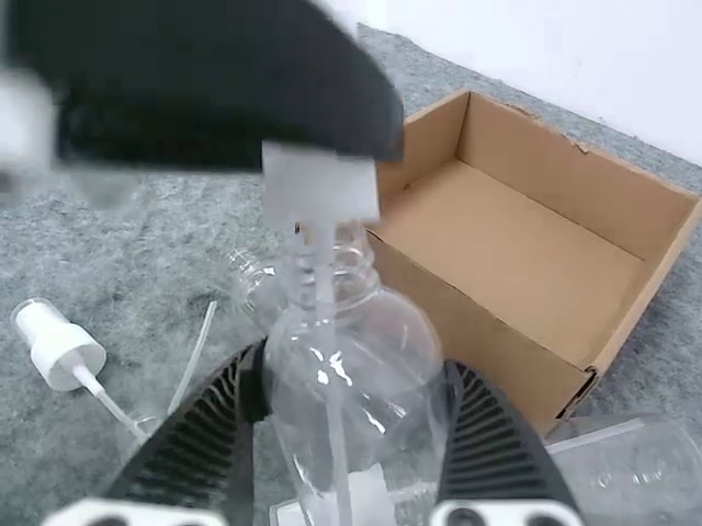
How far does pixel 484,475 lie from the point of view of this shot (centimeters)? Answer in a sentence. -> The z-distance from the camera to pixel 484,475 is 8.9 cm.
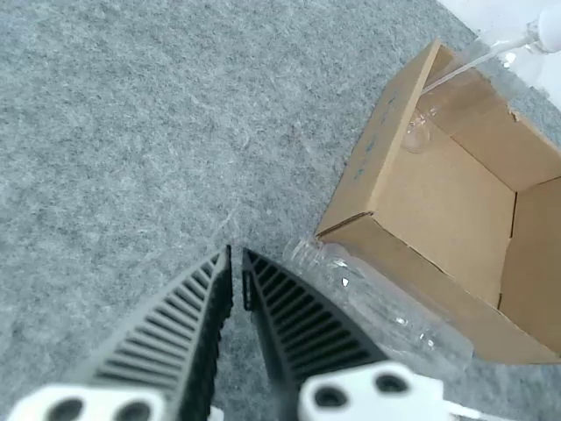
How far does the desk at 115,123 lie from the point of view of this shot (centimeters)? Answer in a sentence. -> The z-distance from the camera to the desk at 115,123 is 20.9 cm.
